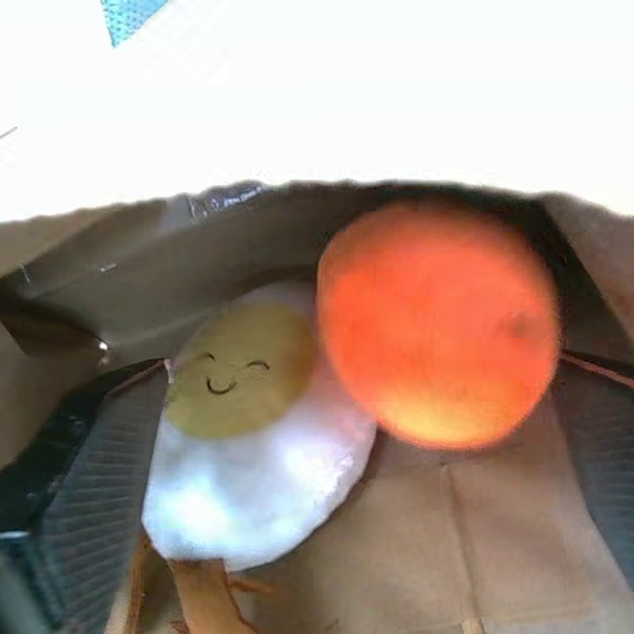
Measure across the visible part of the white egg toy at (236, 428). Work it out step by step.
Actual span ≈ 6.0 cm
Edges: (193, 336), (293, 547)
Span in pixels = √((293 - 193)² + (547 - 336)²) = 233 px
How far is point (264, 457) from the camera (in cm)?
11.9
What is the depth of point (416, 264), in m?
0.09
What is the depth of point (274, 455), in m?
0.12
